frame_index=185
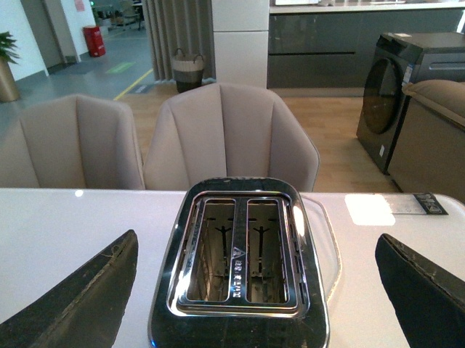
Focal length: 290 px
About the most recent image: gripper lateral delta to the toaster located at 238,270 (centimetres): 0.3 left
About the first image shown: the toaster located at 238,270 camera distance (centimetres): 26.8
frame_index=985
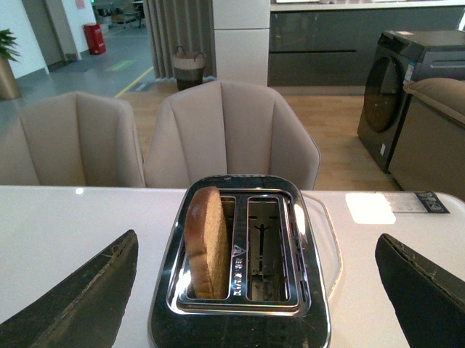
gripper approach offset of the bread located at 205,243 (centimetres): 11.3
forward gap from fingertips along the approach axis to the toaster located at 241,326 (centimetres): 5.6
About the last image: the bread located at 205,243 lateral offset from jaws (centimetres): 3.2 left
